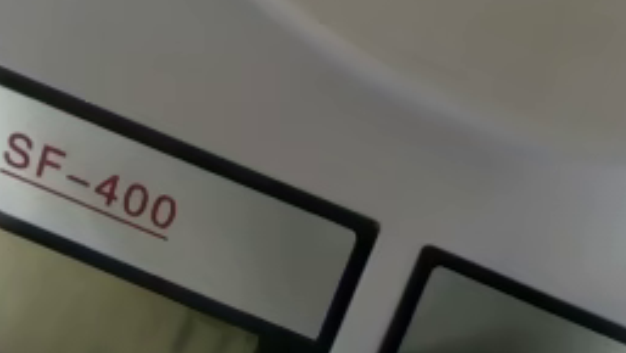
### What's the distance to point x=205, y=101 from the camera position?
93 mm

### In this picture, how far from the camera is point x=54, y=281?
102 mm

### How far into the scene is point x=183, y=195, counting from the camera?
96 mm

